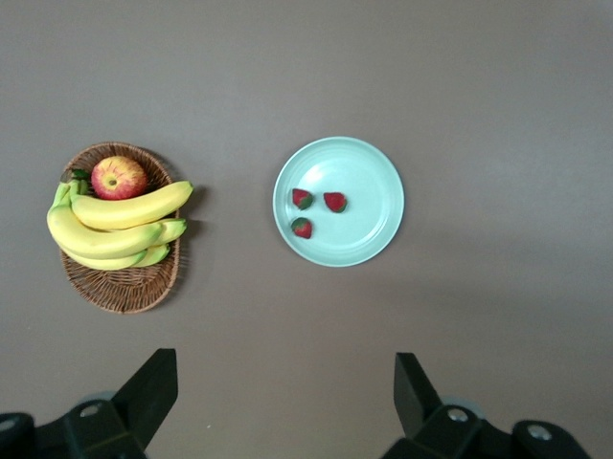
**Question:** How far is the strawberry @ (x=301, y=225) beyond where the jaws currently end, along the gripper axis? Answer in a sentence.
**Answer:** Along where the gripper points, the separation between its tips and the strawberry @ (x=301, y=225) is 422 mm.

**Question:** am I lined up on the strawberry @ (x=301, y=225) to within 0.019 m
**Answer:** No.

